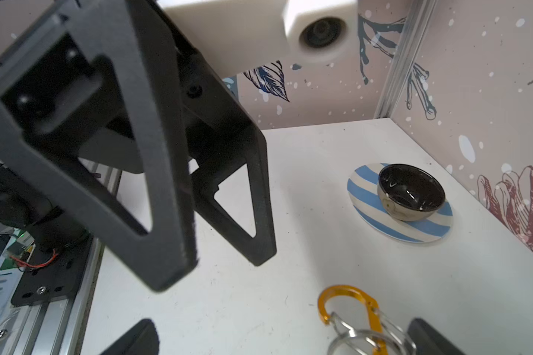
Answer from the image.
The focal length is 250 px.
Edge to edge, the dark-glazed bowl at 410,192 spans 0.118m.
